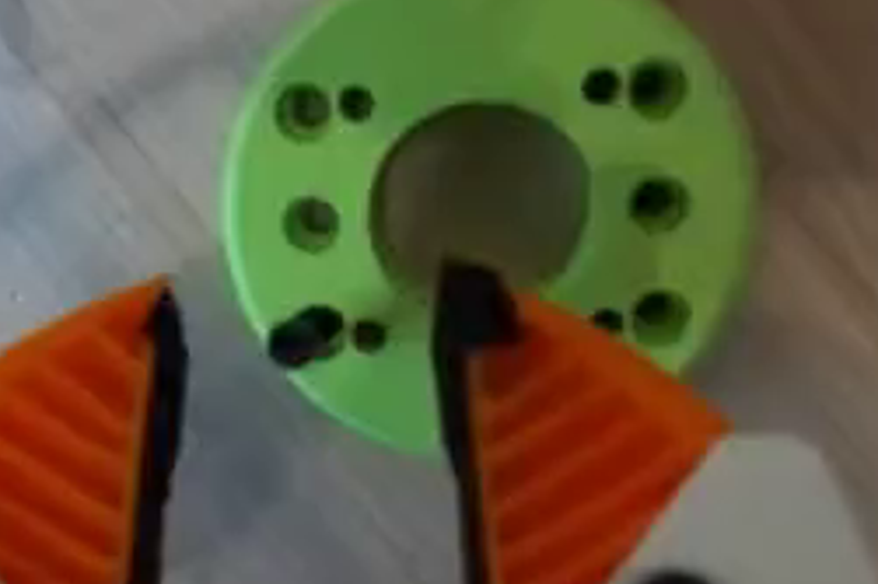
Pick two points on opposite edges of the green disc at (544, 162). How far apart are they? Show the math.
True span ≈ 9.1 cm
Edge pixels: (231, 265), (736, 100)
Span in the image = √((736 − 231)² + (265 − 100)²) = 531 px
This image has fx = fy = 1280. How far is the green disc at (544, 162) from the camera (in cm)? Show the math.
Depth = focal length × true span / span in the image = 1280 × 9.1 / 531 = 21.9 cm
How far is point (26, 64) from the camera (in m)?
0.247
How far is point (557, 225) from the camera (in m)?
0.230
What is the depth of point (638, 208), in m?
0.226
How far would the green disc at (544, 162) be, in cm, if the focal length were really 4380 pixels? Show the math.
Depth = focal length × true span / span in the image = 4380 × 9.1 / 531 = 75.1 cm
